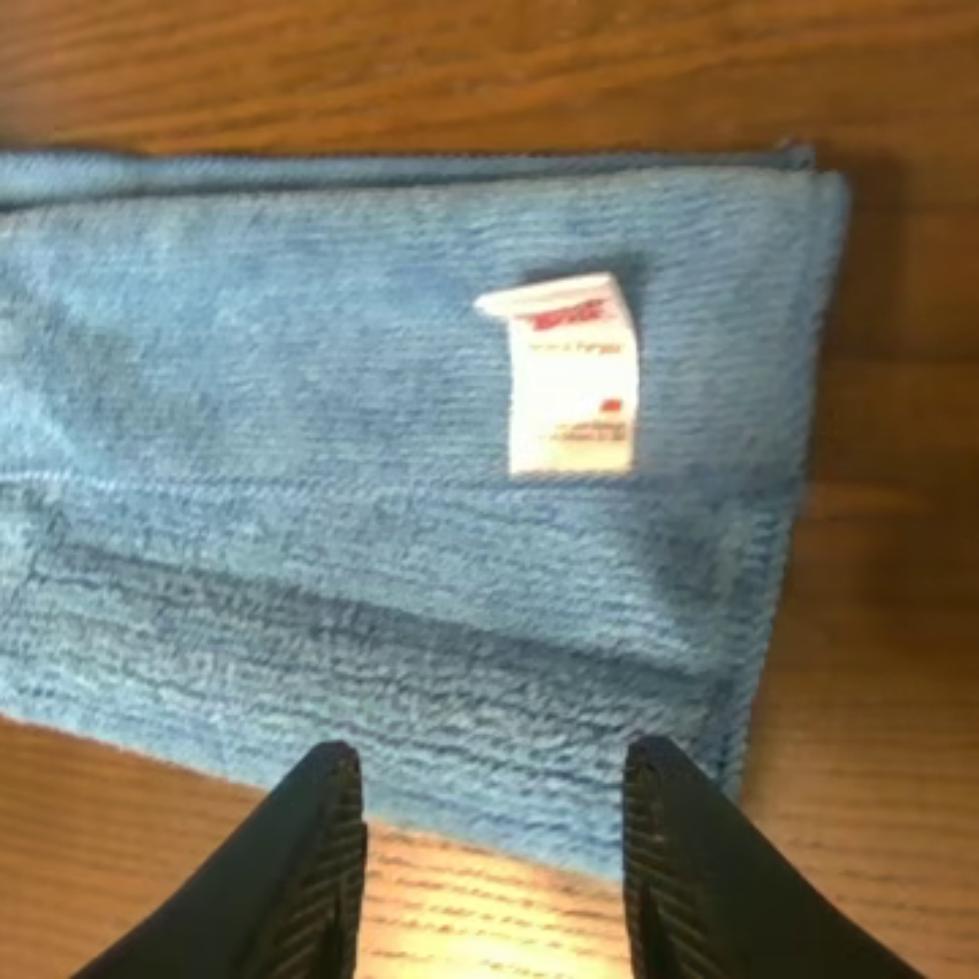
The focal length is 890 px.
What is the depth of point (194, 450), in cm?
17.4
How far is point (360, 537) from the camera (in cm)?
16.5
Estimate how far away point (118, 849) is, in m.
0.189
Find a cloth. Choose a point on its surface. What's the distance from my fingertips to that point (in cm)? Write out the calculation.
Where the fingertips would meet: pixel (479, 810), depth ≈ 9.5 cm
Cloth: pixel (63, 403), depth ≈ 18.0 cm
Ahead = object depth − fingertip depth = 18.0 − 9.5 = 8.5 cm
Right of the fingertips ≈ -8.5 cm
Down from the fingertips ≈ -5.2 cm
Total distance = √(ahead² + right² + down²) = √(8.5² + (-8.5)² + (-5.2)²) = 13.1 cm
